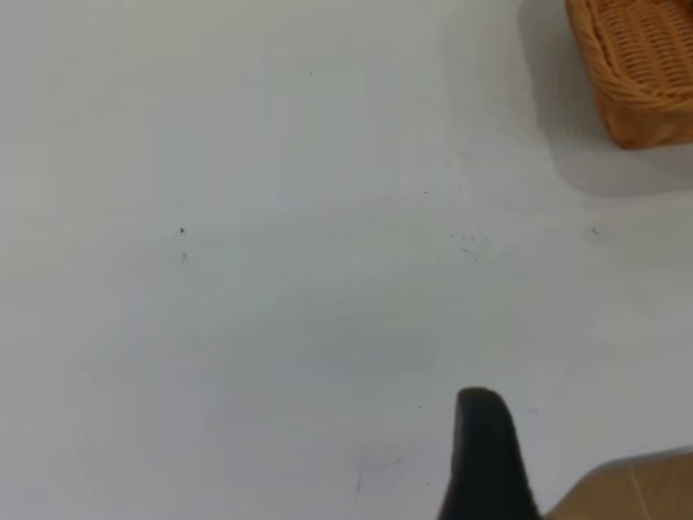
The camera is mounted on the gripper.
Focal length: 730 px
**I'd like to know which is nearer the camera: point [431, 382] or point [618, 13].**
Point [431, 382] is closer to the camera.

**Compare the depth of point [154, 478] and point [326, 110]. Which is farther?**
It would be point [326, 110].

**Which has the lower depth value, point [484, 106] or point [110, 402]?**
Point [110, 402] sits closer.

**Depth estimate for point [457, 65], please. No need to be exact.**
Point [457, 65] sits about 56 centimetres away.

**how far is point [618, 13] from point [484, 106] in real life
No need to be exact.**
They're about 12 centimetres apart.

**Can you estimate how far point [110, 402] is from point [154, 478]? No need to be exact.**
Somewhere around 6 centimetres.

